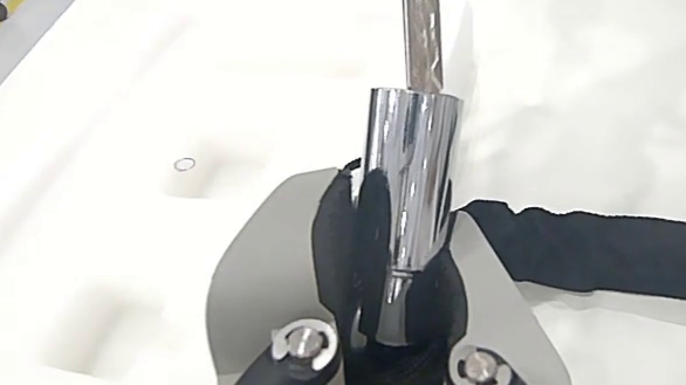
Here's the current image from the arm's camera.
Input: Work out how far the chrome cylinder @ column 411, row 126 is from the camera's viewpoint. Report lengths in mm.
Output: About 108 mm.
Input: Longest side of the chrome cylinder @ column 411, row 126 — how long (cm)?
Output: About 5 cm.
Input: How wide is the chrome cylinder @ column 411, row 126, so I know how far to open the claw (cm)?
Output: About 2 cm.
